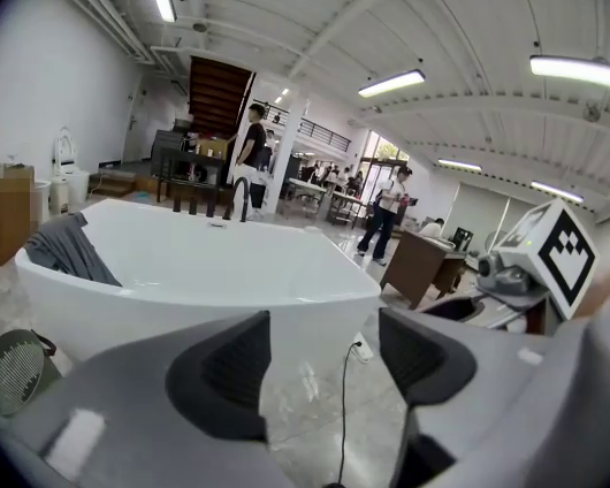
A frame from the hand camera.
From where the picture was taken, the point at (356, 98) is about 2.70 metres away.
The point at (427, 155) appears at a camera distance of 4.05 metres.
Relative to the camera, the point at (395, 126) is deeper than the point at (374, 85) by 1.52 metres.
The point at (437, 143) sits 3.05 metres from the camera.
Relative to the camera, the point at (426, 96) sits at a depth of 1.73 metres.
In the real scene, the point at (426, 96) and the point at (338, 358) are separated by 3.44 metres, point to point.
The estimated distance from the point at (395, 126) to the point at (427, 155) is 1.75 metres.
